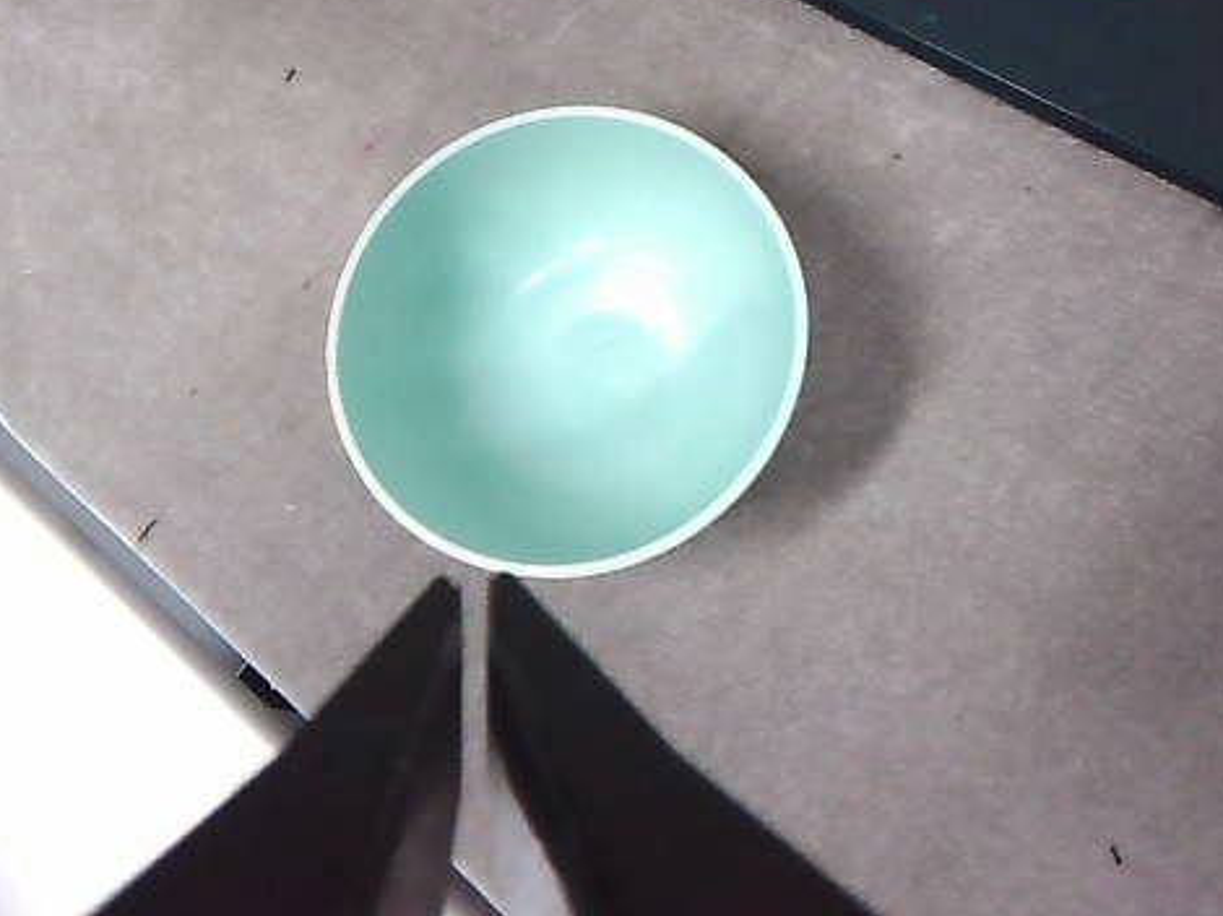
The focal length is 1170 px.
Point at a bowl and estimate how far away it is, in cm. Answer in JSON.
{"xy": [571, 339], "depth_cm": 32.8}
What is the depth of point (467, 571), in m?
0.33
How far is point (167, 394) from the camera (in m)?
0.38
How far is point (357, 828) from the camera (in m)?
0.08
